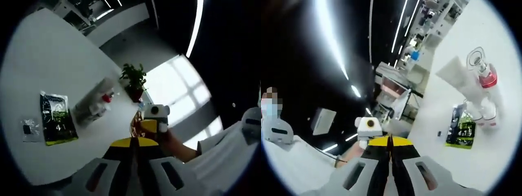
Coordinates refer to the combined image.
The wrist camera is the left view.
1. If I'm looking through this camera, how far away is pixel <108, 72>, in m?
roughly 0.85 m
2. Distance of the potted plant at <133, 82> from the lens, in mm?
roughly 1048 mm
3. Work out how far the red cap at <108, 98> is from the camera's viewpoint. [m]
roughly 0.28 m
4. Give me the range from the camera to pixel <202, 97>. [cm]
roughly 195 cm
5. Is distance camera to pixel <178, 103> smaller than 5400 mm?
yes
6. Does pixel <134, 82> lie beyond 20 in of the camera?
yes
